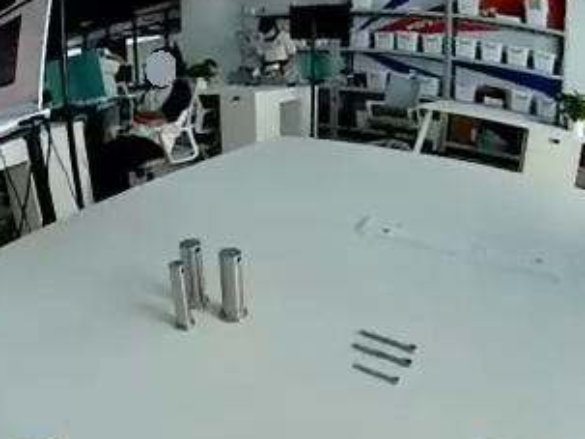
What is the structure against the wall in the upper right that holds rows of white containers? It is a shelving unit.
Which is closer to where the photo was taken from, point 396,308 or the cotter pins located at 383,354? the cotter pins located at 383,354
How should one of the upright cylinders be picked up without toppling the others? Grip near the top, lift straight up
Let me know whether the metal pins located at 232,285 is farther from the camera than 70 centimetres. no
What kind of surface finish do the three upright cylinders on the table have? They have a smooth, shiny, silvery finish.
